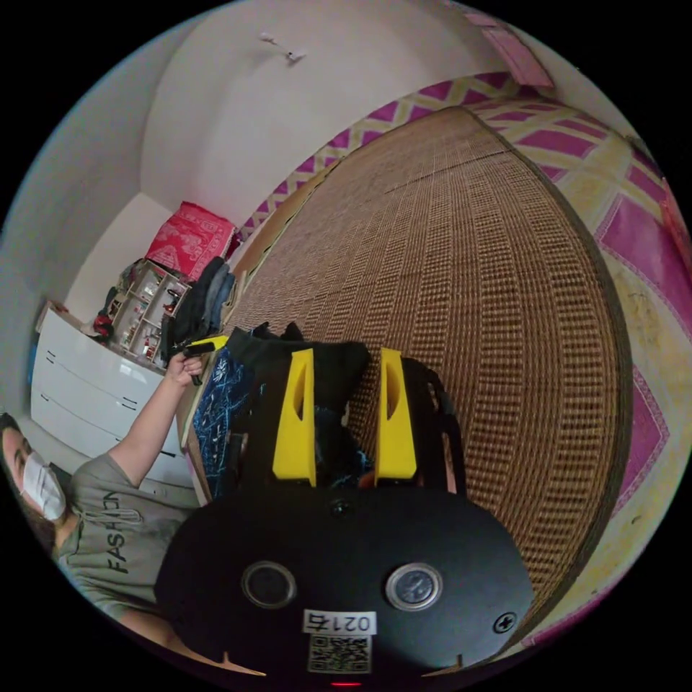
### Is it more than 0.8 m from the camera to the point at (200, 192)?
Yes

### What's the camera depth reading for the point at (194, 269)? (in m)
Approximately 2.04 m

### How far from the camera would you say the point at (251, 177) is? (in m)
Approximately 1.46 m

